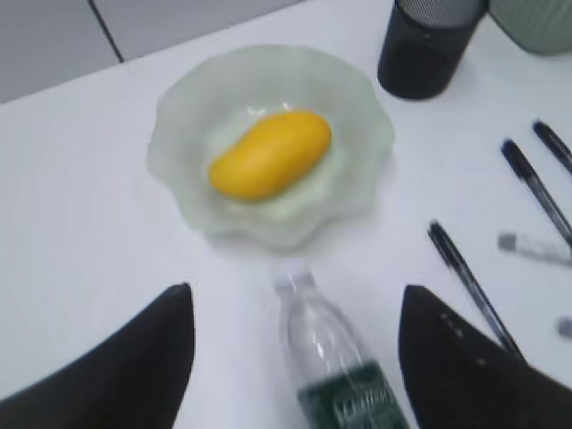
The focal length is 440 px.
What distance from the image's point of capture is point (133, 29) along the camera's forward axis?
0.467m

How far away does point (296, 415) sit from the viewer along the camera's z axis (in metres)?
0.334

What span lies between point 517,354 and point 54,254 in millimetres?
396

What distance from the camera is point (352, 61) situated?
0.480 metres

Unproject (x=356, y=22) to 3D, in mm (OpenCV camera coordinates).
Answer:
(80, -201, 505)

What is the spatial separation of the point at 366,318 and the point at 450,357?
28.6 centimetres

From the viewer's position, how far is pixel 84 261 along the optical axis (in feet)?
1.287

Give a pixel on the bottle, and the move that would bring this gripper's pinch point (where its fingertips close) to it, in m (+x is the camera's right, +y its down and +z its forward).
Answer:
(335, 358), offset (0.032, 0.075, 0.185)

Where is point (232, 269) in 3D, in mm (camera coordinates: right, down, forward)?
(-46, 62, 384)

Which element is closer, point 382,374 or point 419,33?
point 382,374

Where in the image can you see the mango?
[270, 154]

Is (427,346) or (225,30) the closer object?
(427,346)

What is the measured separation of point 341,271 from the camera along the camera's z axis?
381 mm

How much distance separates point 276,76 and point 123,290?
246 millimetres

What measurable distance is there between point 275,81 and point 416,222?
0.193 m

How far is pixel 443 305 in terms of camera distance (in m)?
0.102

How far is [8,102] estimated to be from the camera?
473 millimetres

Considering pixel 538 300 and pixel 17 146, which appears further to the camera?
pixel 17 146

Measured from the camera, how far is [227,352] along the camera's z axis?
1.164 feet
